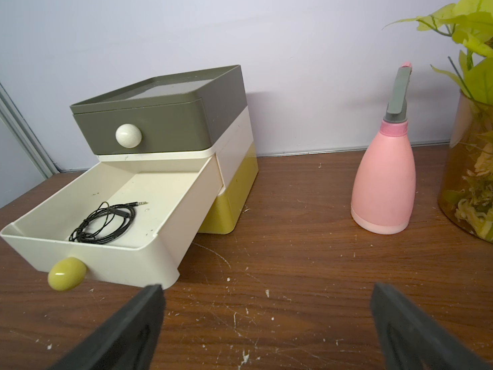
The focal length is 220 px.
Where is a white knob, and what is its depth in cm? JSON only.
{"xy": [128, 133], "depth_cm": 29.2}
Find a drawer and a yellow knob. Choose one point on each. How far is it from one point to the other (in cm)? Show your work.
Drawer: at (182, 208), depth ≈ 25.2 cm
Yellow knob: at (66, 275), depth ≈ 22.1 cm
Gap across the image ≈ 11.9 cm
Depth gap = 25.2 − 22.1 = 3.1 cm
Total distance = √(gap across the image² + depth gap²) = √(11.9² + 3.1²) = 12.3 cm
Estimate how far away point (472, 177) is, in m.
0.292
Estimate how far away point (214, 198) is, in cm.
34.1
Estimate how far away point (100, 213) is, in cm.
33.6
